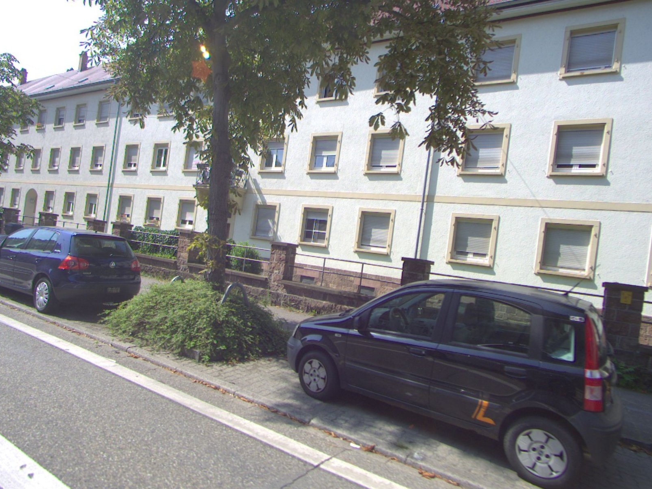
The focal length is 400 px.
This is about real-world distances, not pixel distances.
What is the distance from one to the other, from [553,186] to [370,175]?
6.24 m

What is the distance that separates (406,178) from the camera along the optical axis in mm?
15361

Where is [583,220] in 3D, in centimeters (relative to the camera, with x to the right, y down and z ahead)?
(775, -69, 1253)

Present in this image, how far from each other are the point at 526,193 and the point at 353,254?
20.9 ft

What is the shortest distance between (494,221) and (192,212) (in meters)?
14.7

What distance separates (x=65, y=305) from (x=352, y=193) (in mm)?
11401

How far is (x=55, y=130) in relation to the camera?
2850 centimetres

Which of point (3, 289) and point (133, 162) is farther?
point (133, 162)

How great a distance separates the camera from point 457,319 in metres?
3.83

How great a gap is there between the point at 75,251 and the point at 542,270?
41.8 ft

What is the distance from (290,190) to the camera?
17859 millimetres

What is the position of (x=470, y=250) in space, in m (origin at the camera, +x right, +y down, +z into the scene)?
(4.99, 0.21, 14.17)

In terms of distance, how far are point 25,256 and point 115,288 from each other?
1.78m

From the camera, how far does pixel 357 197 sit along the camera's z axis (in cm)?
1625

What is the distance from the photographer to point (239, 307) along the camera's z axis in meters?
6.04

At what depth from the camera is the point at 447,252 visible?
14.4 metres

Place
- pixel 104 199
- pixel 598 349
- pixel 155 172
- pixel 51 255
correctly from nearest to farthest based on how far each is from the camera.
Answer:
pixel 598 349
pixel 51 255
pixel 155 172
pixel 104 199

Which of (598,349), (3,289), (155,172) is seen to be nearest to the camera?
(598,349)

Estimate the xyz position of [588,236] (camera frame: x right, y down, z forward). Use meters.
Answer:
(7.93, -0.22, 12.58)

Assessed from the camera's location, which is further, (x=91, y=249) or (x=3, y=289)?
(x=3, y=289)

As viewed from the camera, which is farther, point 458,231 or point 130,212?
point 130,212

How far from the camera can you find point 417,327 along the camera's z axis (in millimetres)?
5365

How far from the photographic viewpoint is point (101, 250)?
7201 millimetres
